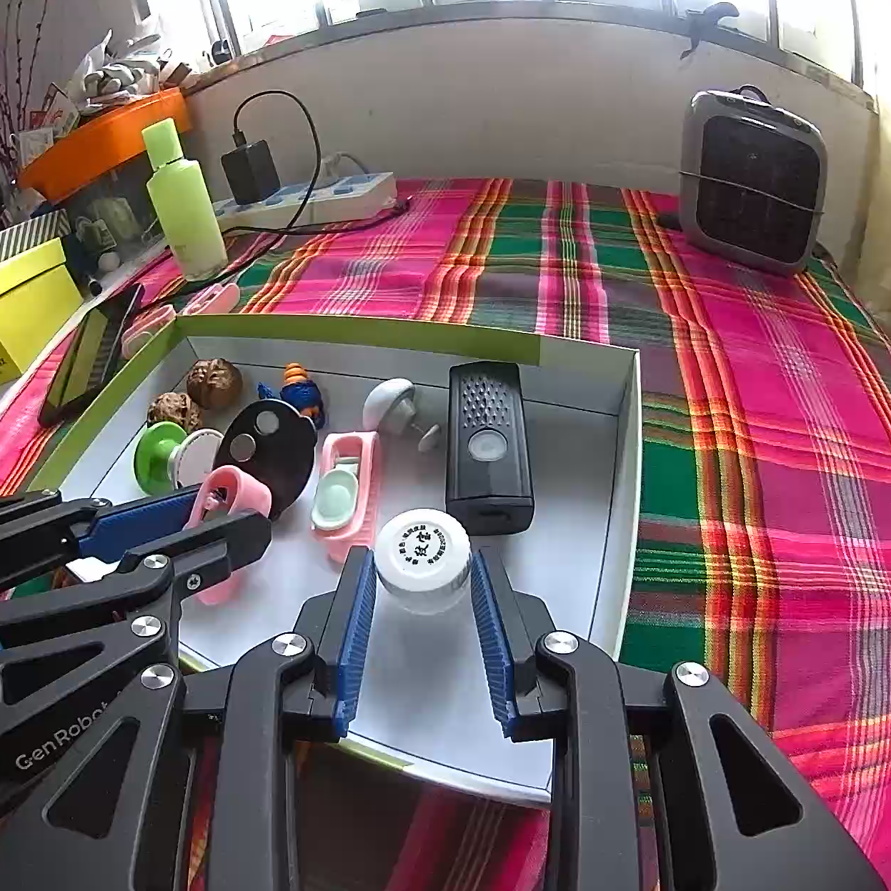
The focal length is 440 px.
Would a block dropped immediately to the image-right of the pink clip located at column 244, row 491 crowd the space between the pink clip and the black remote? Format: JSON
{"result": "yes"}
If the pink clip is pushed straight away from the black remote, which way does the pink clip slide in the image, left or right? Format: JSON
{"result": "left"}
